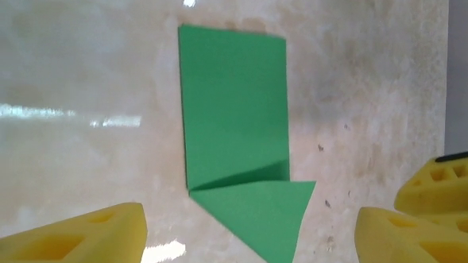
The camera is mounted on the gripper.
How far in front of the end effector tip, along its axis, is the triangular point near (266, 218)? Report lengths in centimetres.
About 10.1 cm.
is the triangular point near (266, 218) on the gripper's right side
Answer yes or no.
yes
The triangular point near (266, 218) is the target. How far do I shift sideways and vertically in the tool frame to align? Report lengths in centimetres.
Right by 1.1 cm / down by 10.3 cm.
